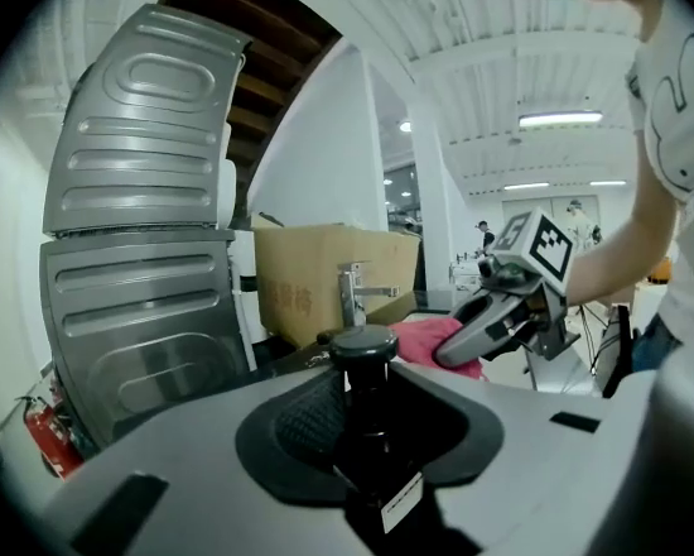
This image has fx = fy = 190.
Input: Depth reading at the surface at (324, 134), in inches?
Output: It's 48.4 in away.
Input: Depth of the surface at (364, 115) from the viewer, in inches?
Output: Around 39.6 in.
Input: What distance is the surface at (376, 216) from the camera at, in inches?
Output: The surface at (376, 216) sits about 42.0 in away.
